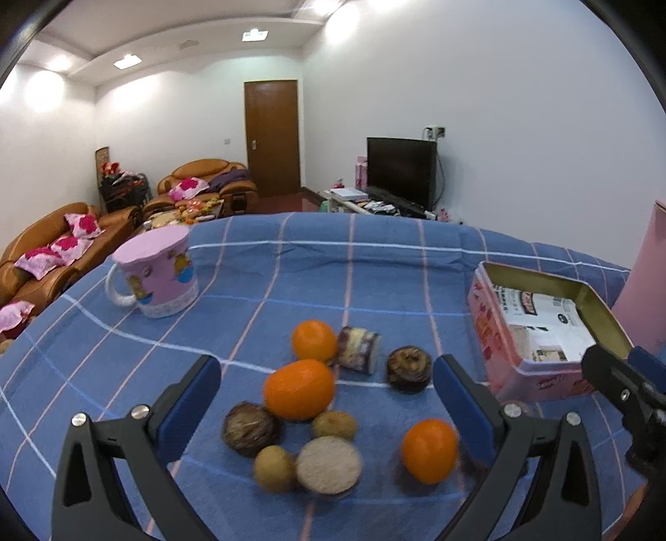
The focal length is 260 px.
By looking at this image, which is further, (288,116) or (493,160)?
(288,116)

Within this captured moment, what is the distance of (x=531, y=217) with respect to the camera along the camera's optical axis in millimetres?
901

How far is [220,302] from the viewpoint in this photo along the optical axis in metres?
0.274

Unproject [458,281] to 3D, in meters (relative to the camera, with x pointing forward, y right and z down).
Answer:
(0.279, 0.161, -0.003)

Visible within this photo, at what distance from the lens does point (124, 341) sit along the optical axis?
0.685 feet

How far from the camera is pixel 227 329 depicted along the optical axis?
236 mm

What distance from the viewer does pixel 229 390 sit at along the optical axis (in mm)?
175

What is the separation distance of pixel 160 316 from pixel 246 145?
4150 mm

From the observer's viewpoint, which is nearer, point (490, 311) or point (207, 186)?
point (490, 311)

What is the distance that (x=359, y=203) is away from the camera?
1.888m

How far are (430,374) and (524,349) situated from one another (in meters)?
0.125

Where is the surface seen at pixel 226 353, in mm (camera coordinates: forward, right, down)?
(208, -88, 61)

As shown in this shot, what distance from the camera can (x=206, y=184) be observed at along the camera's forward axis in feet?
9.629

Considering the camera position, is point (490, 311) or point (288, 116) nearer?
point (490, 311)

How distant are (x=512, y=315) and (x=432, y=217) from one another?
1.252m

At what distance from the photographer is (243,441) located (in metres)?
0.124

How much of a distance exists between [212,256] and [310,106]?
3953mm

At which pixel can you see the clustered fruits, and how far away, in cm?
(299, 389), 14.1 cm
